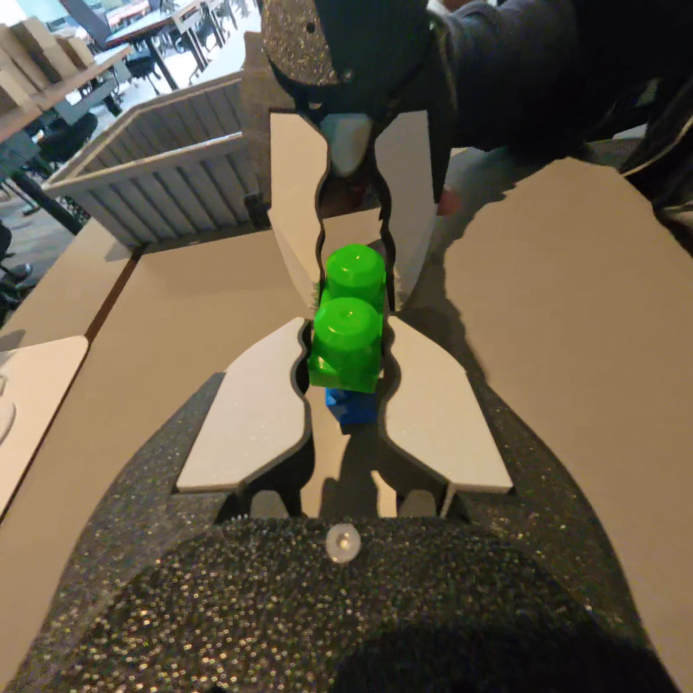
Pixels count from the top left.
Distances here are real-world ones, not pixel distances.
* **d(pixel (217, 142), pixel (130, 296)):** 21 centimeters
* **depth at pixel (426, 11):** 12 centimeters
* **depth to pixel (502, 191):** 32 centimeters
* **pixel (130, 296) z distance from camera:** 37 centimeters
